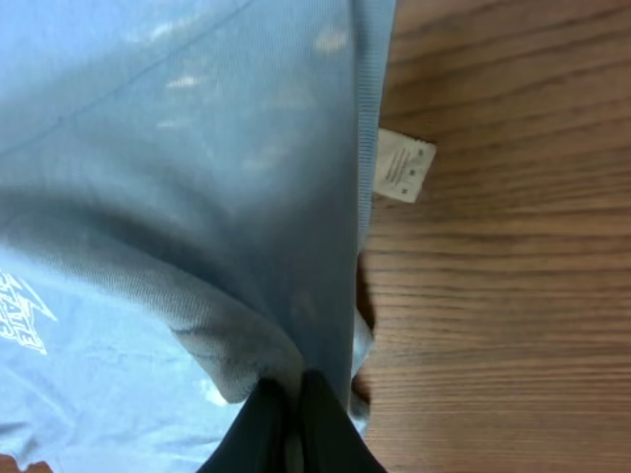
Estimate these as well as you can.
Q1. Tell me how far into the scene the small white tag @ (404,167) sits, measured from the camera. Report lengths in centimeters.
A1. 17.8 cm

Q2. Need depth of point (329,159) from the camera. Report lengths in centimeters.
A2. 17.3 cm

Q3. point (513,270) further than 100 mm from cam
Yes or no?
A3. Yes

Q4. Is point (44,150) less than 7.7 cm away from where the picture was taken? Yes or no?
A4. No

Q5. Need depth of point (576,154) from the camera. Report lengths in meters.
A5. 0.165 m

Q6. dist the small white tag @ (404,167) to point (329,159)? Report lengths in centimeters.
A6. 3.1 cm

